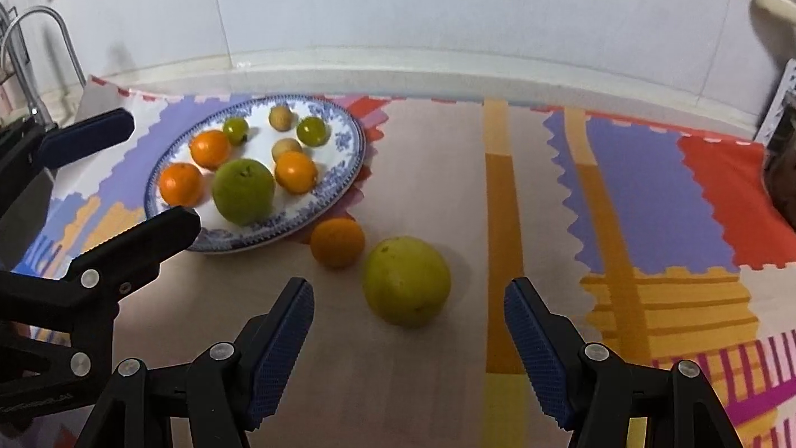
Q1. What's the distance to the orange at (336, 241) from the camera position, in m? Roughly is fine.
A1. roughly 0.21 metres

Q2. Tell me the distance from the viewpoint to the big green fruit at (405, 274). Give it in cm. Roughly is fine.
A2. roughly 17 centimetres

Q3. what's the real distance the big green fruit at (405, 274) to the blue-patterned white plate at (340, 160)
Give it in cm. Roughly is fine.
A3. roughly 15 centimetres

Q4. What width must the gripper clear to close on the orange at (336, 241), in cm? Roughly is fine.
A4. roughly 3 centimetres

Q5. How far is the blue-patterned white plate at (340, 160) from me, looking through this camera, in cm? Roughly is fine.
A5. roughly 29 centimetres

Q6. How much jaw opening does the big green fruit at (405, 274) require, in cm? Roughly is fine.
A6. roughly 5 centimetres

